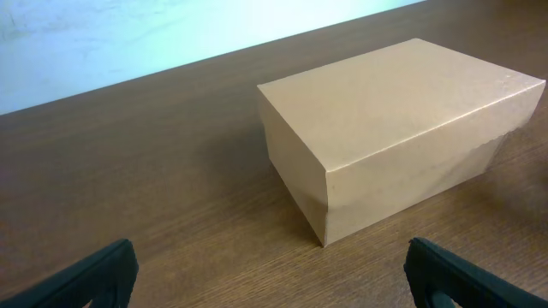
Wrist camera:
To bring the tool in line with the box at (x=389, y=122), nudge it right.
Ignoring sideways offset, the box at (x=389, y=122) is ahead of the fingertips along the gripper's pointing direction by 128 millimetres.
